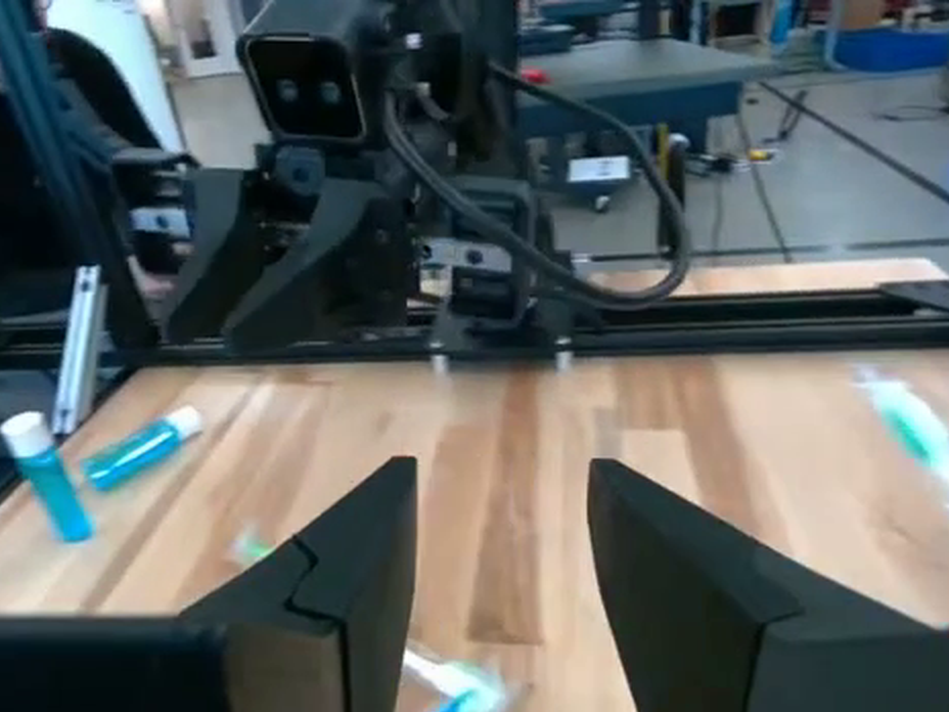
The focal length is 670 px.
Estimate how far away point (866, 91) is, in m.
4.713
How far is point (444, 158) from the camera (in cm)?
34.0
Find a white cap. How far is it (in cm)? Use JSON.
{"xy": [27, 436], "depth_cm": 40.9}
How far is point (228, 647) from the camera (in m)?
0.035
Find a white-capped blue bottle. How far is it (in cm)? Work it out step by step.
Pixel: (146, 449)
Edges: (88, 480), (201, 418)
Size in the image = √((201 - 88)² + (480 - 418)²) = 129 px
True size ≈ 9.3 cm
Distance from the camera = focal length × true size / size in the image = 670 × 9.3 / 129 = 48.3 cm
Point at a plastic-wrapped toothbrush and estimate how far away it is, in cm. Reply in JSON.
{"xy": [911, 418], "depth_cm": 45.0}
